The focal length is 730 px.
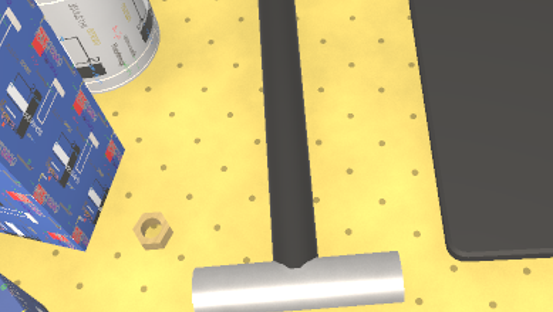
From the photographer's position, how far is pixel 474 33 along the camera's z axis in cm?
46.3

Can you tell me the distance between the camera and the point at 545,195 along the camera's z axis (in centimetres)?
41.0

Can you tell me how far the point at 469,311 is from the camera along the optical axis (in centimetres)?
39.8

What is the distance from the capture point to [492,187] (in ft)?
1.363

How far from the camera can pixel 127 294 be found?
421 mm

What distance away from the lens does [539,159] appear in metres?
0.420
